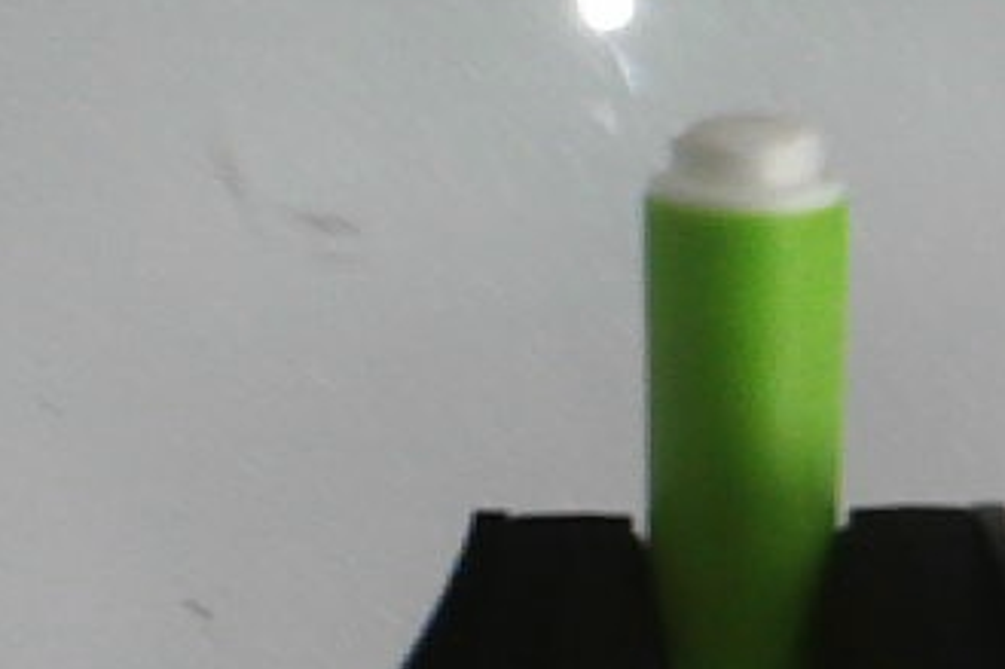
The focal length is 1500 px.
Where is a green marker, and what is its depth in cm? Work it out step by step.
Location: (743, 218)
Opposite edges: (652, 552), (826, 552)
Span in pixels = 826 - 652 = 174 px
Real span ~ 1.2 cm
Depth = focal length * real span / span in pixels = 1500 * 1.2 / 174 = 10.3 cm
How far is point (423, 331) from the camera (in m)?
0.27
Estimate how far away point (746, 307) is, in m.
0.10
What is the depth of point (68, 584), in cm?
25.4
